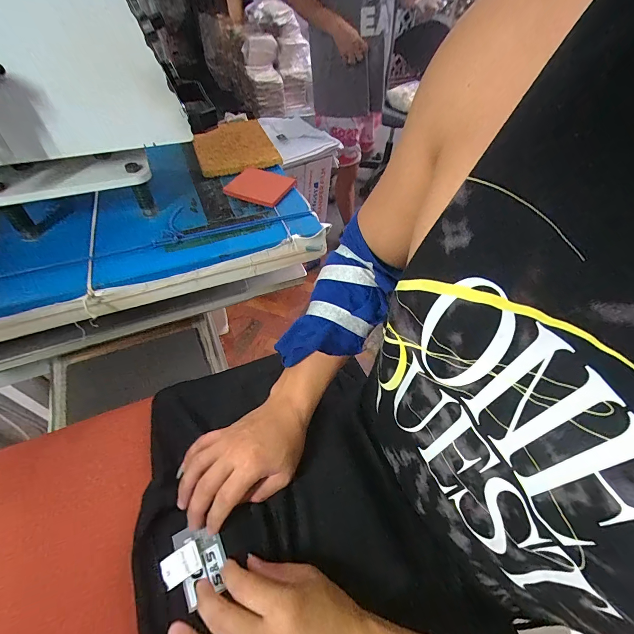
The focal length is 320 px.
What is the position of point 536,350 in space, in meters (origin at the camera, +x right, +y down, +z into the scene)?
(0.116, 0.018, 0.171)

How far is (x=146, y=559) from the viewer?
1.020 feet

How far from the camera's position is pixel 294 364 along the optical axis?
0.376 meters

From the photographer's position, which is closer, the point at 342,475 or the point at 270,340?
the point at 342,475

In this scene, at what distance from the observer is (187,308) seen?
54.7 centimetres

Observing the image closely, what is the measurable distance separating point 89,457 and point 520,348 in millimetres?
450

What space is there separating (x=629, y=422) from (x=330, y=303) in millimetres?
270

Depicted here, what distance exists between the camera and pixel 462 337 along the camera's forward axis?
0.674 ft

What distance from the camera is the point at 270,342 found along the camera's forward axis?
1.564 metres

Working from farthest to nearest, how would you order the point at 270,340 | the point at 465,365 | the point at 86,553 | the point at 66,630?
1. the point at 270,340
2. the point at 86,553
3. the point at 66,630
4. the point at 465,365

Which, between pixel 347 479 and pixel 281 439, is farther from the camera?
pixel 347 479

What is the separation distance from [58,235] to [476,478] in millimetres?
552

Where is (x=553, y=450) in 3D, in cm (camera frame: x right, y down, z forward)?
(12.5, 7.1, 17.1)

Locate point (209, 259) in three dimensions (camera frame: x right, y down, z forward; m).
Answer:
(-0.141, -0.076, 0.424)

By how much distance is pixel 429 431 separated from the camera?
0.275 m

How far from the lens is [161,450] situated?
0.380 metres

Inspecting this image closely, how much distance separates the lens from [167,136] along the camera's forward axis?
0.407 metres

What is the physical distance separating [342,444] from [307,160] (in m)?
1.277

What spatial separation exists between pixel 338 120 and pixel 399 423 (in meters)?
1.484

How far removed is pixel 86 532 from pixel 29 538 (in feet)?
0.177

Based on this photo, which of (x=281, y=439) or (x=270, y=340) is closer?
(x=281, y=439)

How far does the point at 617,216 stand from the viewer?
0.433 ft

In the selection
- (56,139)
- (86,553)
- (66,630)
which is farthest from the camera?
(56,139)
